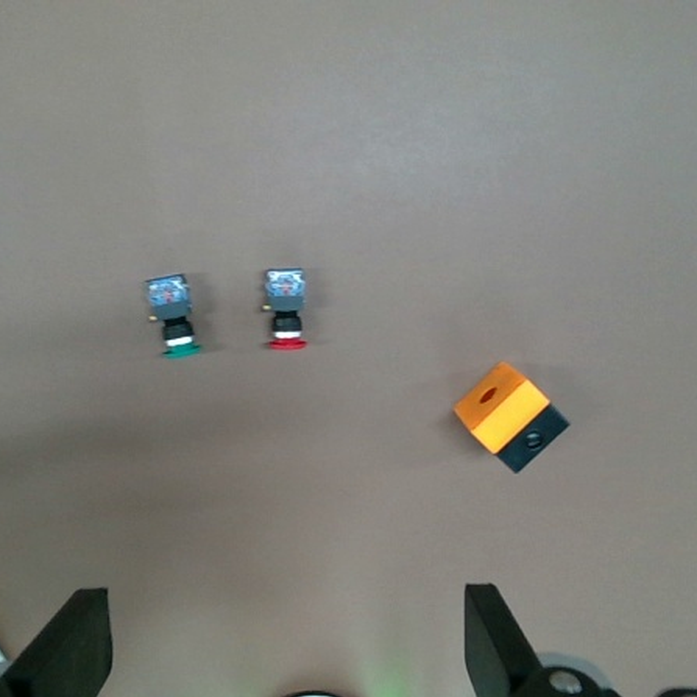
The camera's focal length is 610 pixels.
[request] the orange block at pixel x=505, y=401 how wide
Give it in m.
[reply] 0.069
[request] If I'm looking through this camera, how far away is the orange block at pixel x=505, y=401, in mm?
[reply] 561
